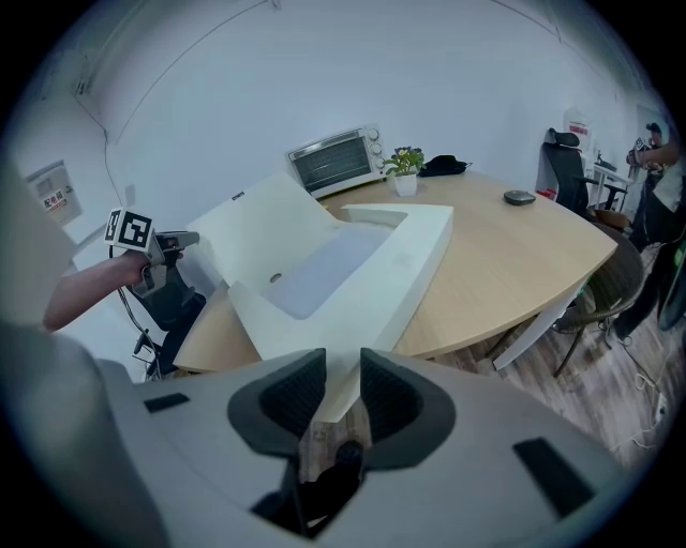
Question: From the camera's point of view, which is nearer: the toaster oven @ [338, 162] or the folder @ [354, 283]?
Answer: folder

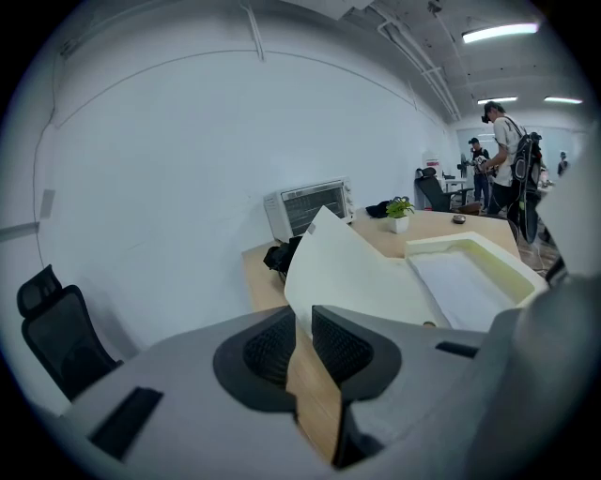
Question: From the camera's point of view, which is nearer: the spot at [386, 120] or the spot at [401, 303]?
Answer: spot at [401, 303]

